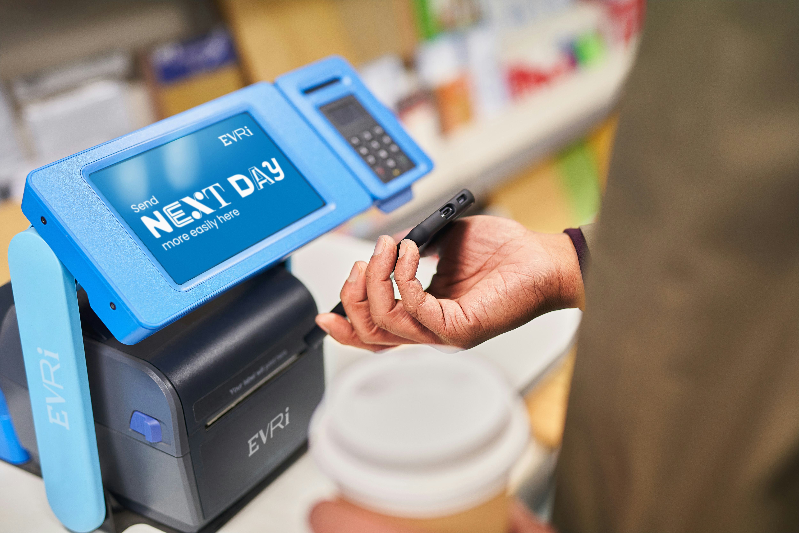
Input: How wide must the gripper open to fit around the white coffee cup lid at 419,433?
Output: 9.0 centimeters
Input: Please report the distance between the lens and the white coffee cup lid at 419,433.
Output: 35.8 centimeters
